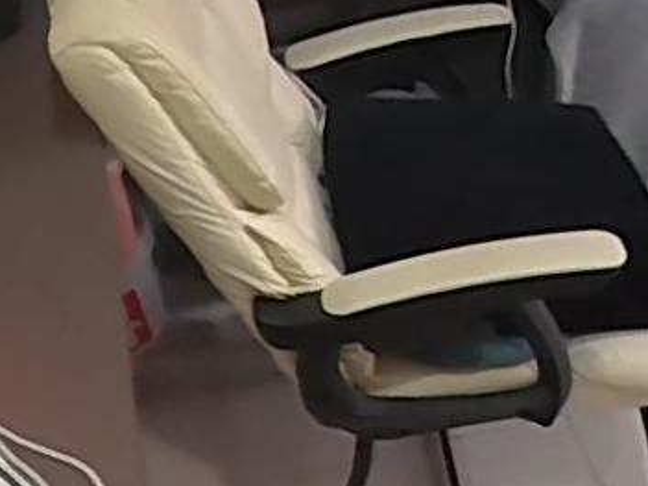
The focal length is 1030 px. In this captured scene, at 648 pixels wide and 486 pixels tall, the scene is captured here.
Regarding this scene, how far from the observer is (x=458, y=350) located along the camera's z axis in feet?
3.90

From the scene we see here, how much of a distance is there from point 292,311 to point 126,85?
0.30 m

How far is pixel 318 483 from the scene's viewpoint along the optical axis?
1.62 m

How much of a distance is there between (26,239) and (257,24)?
1.284 ft

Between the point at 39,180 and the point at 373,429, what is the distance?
488mm

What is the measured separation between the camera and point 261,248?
108.2 centimetres

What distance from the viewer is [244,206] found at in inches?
42.26

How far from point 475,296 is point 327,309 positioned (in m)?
0.16

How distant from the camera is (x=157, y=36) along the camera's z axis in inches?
37.74

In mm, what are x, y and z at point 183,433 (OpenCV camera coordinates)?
(-247, 337, 1797)

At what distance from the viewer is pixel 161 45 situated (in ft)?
3.13

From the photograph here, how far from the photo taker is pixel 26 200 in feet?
3.85

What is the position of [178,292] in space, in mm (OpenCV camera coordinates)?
(-264, 94, 1873)

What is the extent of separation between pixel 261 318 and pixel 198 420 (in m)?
0.77

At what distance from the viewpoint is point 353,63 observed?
1.42 metres

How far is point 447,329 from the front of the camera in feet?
3.77

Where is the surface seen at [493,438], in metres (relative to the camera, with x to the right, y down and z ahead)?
(0.268, 0.311, 1.607)
